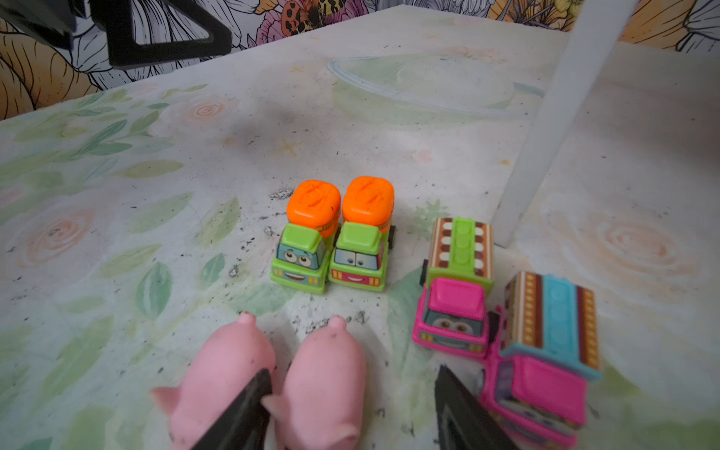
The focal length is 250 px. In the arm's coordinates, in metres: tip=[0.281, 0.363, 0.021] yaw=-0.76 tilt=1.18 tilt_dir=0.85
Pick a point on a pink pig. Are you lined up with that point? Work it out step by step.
Pink pig: at (236, 353)
Going straight down, the gripper lands at: (350, 382)
Gap right in the picture ≈ -0.042 m
Gap up in the picture ≈ 0.008 m
Picture right, in the arm's axes = (cos(yaw), sin(yaw)) = (cos(-0.76), sin(-0.76)) = (0.725, -0.689)
Picture up, in the arm's axes = (-sin(yaw), cos(yaw)) = (0.689, 0.725)
Move = gap right × picture right + gap up × picture up = -0.042 × (0.725, -0.689) + 0.008 × (0.689, 0.725) = (-0.025, 0.035) m
New position = tip + move = (0.281, 0.363) + (-0.025, 0.035) = (0.256, 0.398) m
Distance to move = √((-0.025)² + 0.035²) = 0.043 m
Lined up (within 0.02 m)? 0.043 ≥ 0.02, so no
